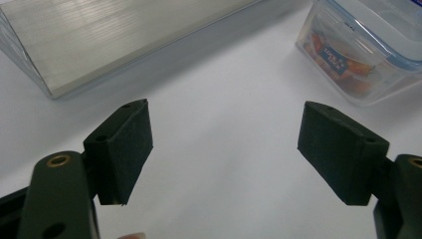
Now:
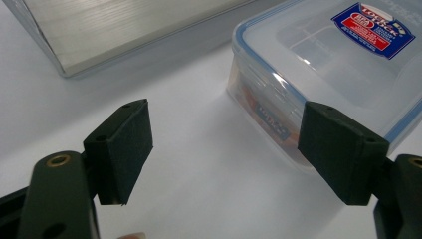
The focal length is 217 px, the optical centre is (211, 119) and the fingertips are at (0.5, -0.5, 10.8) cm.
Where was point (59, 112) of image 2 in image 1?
[48, 133]
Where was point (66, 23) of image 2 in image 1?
[52, 45]
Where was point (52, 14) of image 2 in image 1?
[38, 37]
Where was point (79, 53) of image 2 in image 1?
[66, 74]
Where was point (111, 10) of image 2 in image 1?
[98, 29]
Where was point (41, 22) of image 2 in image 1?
[27, 46]
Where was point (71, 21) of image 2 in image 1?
[57, 43]
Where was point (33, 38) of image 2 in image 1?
[16, 64]
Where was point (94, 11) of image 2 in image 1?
[79, 32]
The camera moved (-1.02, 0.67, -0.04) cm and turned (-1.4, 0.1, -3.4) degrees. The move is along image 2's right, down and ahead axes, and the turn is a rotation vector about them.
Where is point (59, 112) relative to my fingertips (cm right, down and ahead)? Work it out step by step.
In image 1: (48, 133)
Lens distortion: small
Without the rotation = (48, 133) rotated by (1.4, -0.1, 3.4) degrees = (47, 118)
Disparity in x = 47 - 59 = -12 px
Pixels from centre = 47 - 211 = -164 px
Depth = (focal length × move right - pixels from centre × move ahead) / disparity = (217 × (-1.02) - (-164) × (-0.04)) / (-12) = (-221.34 - 6.56) / (-12) = -227.9 / (-12) = 19.0 cm
Right of the camera ≈ -13.5 cm
Down from the camera ≈ -0.7 cm
From the fingertips = (right, down, depth) - fingertips = (-13.5, -0.7, 19.0) - (0.5, -0.5, 10.8) = (-14.0, -0.2, 8.2) cm
Between the fingers? no
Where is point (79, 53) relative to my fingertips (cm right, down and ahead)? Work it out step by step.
In image 1: (66, 74)
Lens distortion: small
Without the rotation = (66, 74) rotated by (1.4, -0.1, 3.4) degrees = (68, 60)
Disparity in x = 68 - 79 = -11 px
Pixels from centre = 68 - 211 = -143 px
Depth = (focal length × move right - pixels from centre × move ahead) / disparity = (217 × (-1.02) - (-143) × (-0.04)) / (-11) = (-221.34 - 5.72) / (-11) = -227.06 / (-11) = 20.6 cm
Right of the camera ≈ -12.7 cm
Down from the camera ≈ -6.4 cm
From the fingertips = (right, down, depth) - fingertips = (-12.7, -6.4, 20.6) - (0.5, -0.5, 10.8) = (-13.2, -5.9, 9.8) cm
Between the fingers? no
